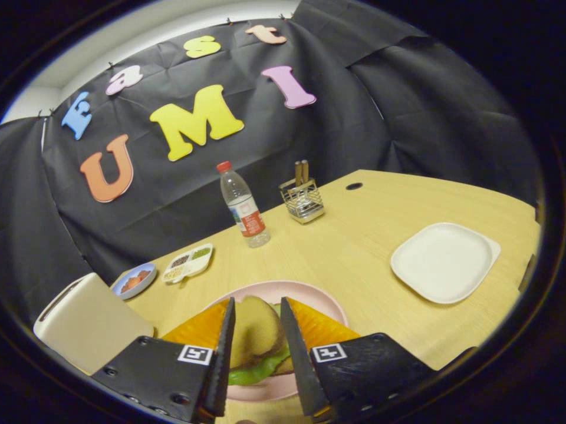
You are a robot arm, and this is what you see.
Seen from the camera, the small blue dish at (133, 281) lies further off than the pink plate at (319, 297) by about 22 cm.
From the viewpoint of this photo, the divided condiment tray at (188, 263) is 45 cm away.
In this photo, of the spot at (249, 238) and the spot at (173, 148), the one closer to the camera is the spot at (249, 238).
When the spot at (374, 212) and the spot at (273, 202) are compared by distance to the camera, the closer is the spot at (374, 212).
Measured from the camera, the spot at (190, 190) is 72 cm away.
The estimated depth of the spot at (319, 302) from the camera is 19 cm.
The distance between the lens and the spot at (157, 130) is 62 cm.
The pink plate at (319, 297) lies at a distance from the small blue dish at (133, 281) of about 56 cm.
